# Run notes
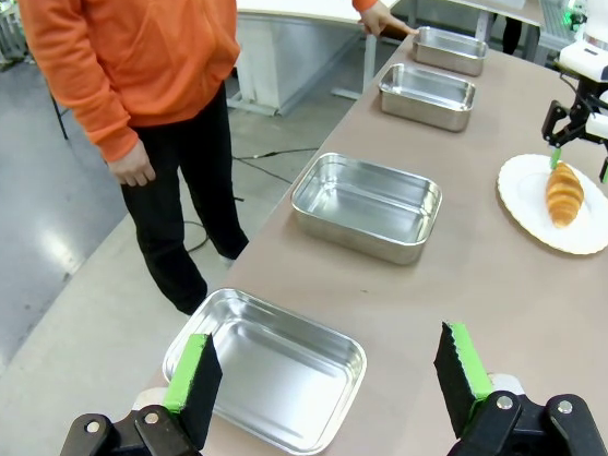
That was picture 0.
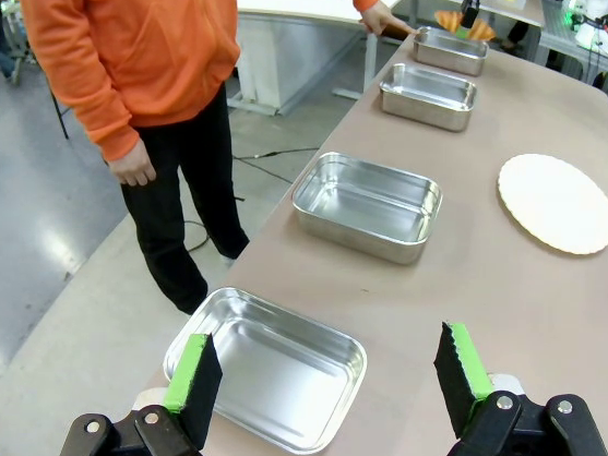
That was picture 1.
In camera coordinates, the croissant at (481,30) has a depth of 769 millimetres.
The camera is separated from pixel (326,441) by 336 millimetres.
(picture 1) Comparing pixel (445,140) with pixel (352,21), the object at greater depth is pixel (352,21).
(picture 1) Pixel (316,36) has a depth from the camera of 2219 millimetres.
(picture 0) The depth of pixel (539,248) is 510 millimetres.
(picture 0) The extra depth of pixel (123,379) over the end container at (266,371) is 835 millimetres.
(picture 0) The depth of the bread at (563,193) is 528 millimetres.
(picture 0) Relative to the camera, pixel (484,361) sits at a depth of 406 millimetres.
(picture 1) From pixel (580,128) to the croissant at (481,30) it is 315 millimetres.
